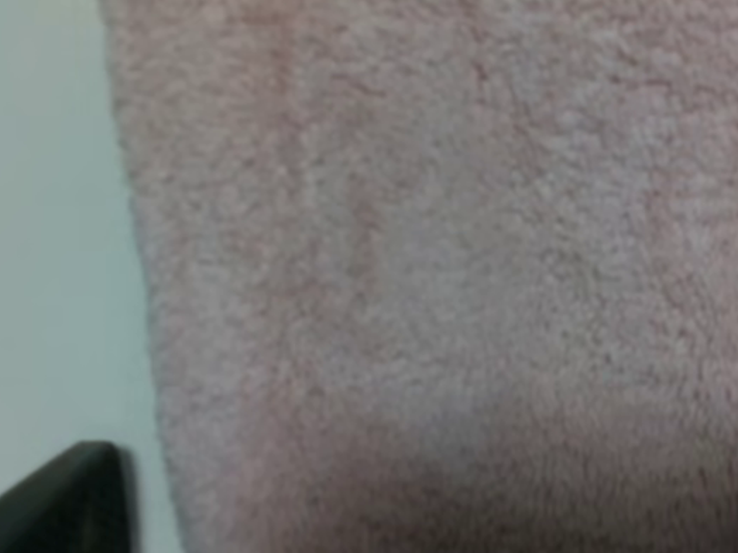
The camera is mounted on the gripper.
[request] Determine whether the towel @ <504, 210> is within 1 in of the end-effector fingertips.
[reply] No.
